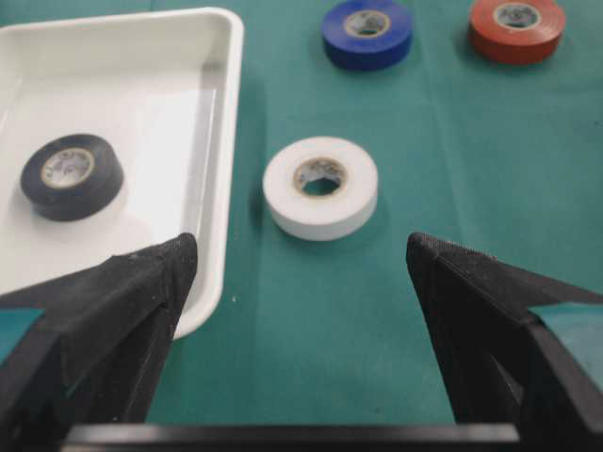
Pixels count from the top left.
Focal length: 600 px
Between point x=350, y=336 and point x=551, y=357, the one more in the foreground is point x=551, y=357.
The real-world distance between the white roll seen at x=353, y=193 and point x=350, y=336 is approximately nine centimetres.
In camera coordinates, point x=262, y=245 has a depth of thirty-nine centimetres.
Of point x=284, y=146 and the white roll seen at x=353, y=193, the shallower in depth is the white roll seen at x=353, y=193.
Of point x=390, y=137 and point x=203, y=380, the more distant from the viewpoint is point x=390, y=137.
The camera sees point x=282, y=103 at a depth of forty-seven centimetres.
